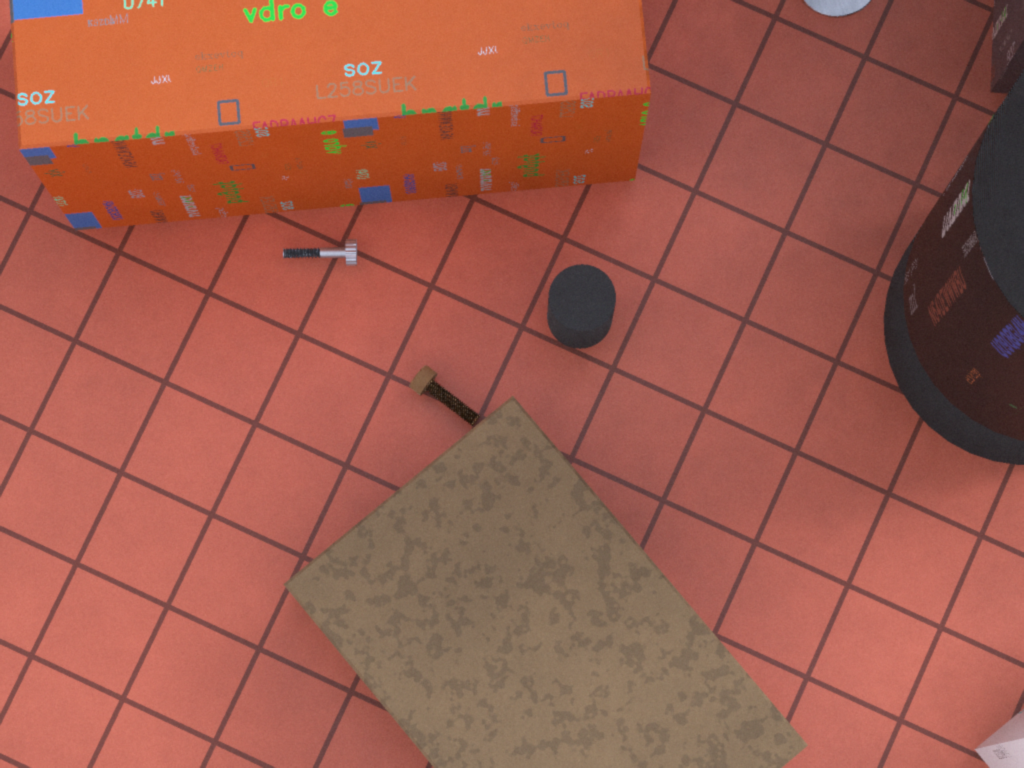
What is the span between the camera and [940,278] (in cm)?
66.9

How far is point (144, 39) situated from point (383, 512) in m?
0.14

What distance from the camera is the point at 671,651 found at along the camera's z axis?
0.72 meters

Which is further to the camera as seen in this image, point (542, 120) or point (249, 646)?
point (249, 646)

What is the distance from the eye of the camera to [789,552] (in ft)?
2.48

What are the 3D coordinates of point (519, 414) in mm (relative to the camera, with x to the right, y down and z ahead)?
(2, 8, 727)

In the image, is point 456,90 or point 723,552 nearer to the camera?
point 456,90

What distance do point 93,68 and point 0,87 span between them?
0.10 m

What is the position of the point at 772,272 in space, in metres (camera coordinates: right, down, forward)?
(0.071, -0.030, 0.770)

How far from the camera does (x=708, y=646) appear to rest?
71.8 cm

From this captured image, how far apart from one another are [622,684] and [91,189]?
18.6cm

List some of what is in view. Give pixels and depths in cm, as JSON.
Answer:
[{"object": "bolt", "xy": [441, 394], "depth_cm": 75.9}]

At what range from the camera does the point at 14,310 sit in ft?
2.52

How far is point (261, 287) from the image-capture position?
0.77 metres

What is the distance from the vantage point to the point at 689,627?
719 mm

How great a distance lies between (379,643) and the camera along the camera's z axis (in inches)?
28.26

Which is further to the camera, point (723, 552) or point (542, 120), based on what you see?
point (723, 552)

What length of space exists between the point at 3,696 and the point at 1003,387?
0.28 m
